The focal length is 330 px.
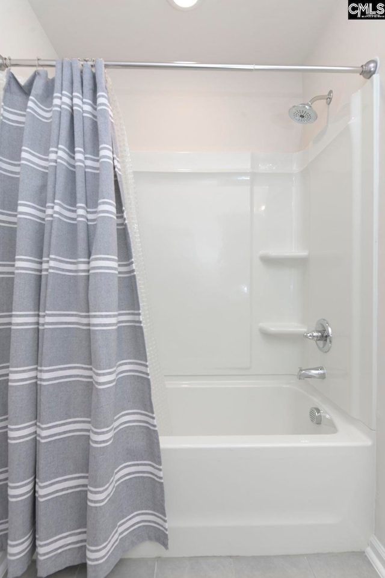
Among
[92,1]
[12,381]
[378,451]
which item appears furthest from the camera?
[92,1]

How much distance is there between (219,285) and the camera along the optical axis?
1.91 m

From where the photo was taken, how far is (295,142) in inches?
79.5

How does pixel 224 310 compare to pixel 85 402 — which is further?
pixel 224 310

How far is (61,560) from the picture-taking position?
1.08 metres

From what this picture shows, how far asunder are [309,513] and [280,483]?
6.6 inches

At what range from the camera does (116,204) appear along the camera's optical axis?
115 cm

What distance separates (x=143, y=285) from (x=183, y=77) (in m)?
1.50

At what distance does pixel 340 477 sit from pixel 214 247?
1225mm

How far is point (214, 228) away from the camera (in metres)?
1.90

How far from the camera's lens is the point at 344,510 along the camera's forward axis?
121 centimetres

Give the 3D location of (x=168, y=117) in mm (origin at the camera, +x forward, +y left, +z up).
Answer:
(2018, 145, 1043)

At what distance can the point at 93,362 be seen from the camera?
1.01 m

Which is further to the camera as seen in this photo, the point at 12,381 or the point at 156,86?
the point at 156,86

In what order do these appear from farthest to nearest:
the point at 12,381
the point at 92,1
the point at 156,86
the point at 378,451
the point at 156,86
the point at 92,1
the point at 378,451
the point at 12,381

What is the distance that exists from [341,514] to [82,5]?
243 centimetres

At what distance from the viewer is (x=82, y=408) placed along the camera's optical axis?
1.08m

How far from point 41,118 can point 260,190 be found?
1198mm

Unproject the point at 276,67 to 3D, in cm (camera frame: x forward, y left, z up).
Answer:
(126, -32, 84)

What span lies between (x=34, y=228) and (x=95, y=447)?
2.33 ft

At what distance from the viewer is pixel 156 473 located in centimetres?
114

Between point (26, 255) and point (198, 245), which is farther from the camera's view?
point (198, 245)

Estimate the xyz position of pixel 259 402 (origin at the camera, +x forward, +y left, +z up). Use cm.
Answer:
(186, -38, -64)
